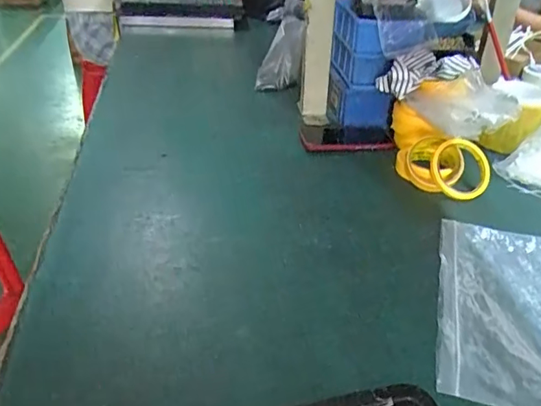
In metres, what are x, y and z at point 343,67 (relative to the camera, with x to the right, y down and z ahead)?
(0.145, -0.268, 1.010)

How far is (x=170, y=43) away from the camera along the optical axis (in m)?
1.673

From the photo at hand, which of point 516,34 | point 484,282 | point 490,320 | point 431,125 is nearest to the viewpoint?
point 490,320

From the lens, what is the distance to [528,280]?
59.8 centimetres

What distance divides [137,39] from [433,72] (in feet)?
3.500

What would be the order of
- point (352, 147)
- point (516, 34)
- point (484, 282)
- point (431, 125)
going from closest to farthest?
point (484, 282), point (431, 125), point (352, 147), point (516, 34)

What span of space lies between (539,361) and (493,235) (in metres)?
0.218

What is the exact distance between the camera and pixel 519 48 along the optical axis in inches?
57.77

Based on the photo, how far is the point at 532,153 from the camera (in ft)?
2.800

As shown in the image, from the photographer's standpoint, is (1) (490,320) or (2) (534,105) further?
(2) (534,105)

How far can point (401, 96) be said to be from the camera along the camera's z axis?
86.7 cm

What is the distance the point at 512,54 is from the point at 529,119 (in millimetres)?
677

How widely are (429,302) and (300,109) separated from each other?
2.060 feet

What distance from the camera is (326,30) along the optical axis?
105.1 centimetres

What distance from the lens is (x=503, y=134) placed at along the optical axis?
909mm

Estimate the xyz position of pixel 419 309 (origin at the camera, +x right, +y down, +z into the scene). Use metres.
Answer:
(0.165, 0.118, 0.547)

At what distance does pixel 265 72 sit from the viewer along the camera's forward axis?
1194mm

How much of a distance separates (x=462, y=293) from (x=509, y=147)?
0.456 m

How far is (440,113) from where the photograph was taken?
803 mm

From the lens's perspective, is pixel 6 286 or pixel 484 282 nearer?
pixel 484 282

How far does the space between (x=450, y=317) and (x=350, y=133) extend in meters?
0.543

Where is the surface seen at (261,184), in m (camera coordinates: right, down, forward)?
(-0.015, -0.031, 0.877)

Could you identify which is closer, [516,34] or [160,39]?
[516,34]
